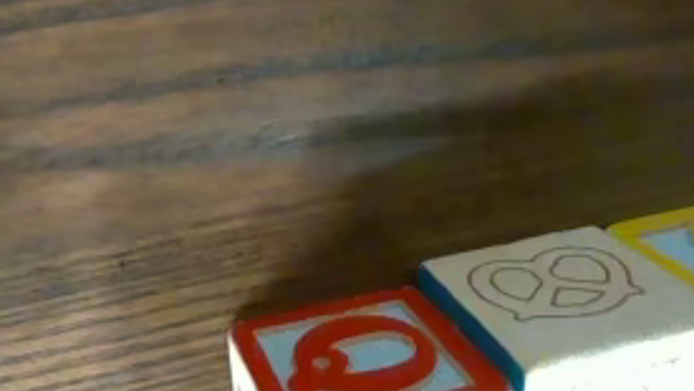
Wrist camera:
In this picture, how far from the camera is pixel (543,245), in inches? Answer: ~5.1 in.
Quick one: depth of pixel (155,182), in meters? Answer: ~0.107 m.
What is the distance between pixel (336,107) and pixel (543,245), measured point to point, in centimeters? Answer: ~4.1 cm.
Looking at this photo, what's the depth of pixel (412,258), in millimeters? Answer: ~125 mm.
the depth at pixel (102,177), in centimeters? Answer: ~10.4 cm.
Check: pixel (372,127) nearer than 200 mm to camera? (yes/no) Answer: Yes.
